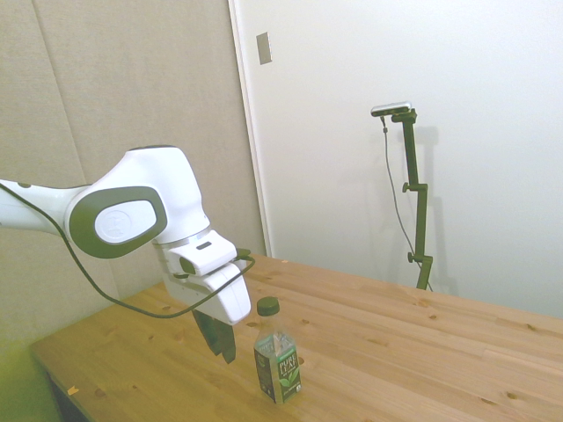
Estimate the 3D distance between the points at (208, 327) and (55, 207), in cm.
29.1
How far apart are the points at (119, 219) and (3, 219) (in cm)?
16.1
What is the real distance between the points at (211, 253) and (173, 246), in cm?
5.8
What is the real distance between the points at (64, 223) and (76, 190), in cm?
5.9
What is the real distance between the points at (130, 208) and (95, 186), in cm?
5.3
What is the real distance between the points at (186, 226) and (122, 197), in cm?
9.5
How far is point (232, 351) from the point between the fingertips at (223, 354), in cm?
3.6
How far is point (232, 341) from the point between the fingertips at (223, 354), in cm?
4.8
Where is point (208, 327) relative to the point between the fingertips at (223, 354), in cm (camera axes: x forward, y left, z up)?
0.4, 2.7, 4.4
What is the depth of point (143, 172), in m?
0.446
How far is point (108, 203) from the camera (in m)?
0.403
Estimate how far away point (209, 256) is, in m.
0.458
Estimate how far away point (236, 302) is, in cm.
46.5
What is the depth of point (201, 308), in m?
0.520
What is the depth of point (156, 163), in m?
0.453
